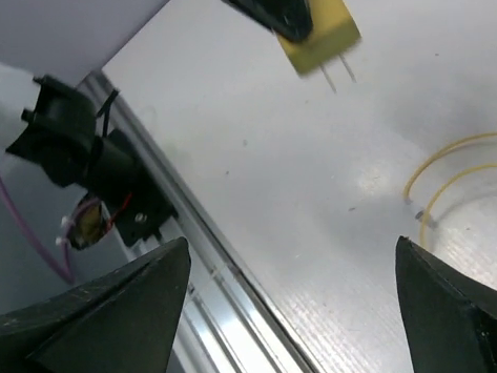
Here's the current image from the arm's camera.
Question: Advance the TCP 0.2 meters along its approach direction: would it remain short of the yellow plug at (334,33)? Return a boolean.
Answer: false

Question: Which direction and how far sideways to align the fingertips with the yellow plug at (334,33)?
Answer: Probably 21 millimeters to the right.

